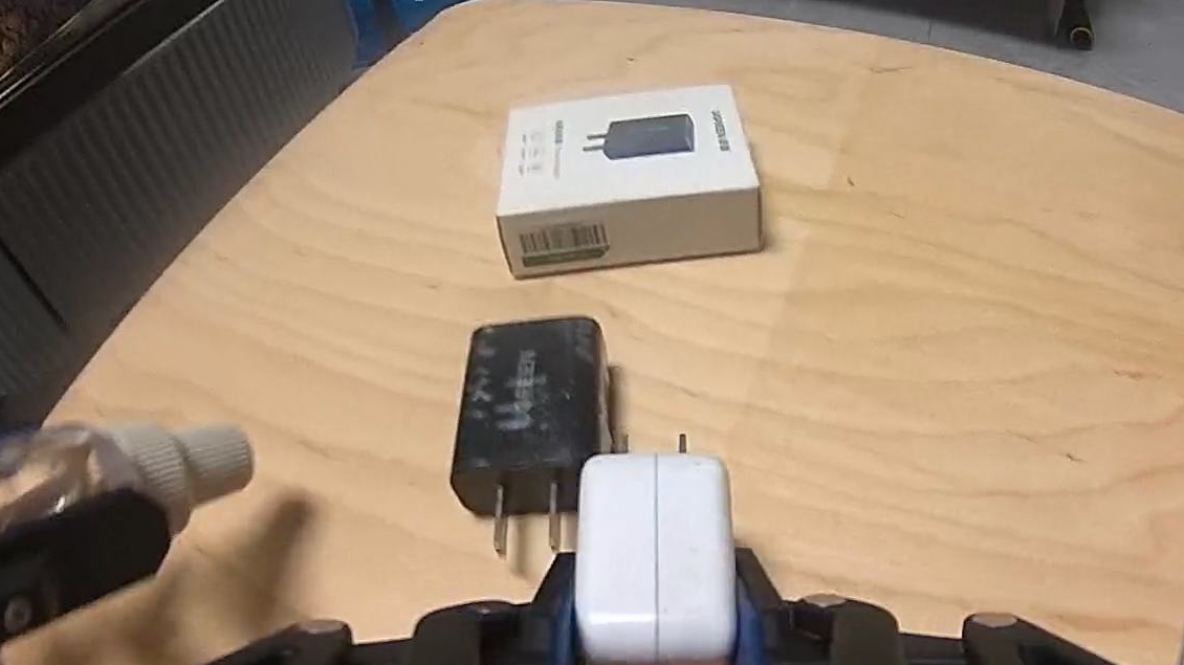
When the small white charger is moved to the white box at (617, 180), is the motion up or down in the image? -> up
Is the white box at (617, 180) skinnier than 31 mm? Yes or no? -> no
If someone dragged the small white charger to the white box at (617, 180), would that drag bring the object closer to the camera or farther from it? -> farther
